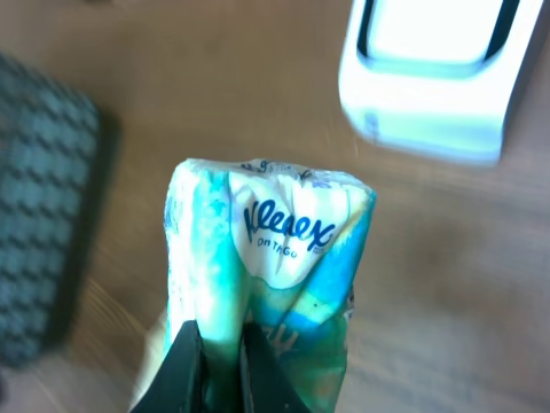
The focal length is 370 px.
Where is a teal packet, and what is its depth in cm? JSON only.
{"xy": [267, 219], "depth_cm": 8.6}
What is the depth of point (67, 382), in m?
0.437
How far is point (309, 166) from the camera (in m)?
0.290
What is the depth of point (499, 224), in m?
0.209
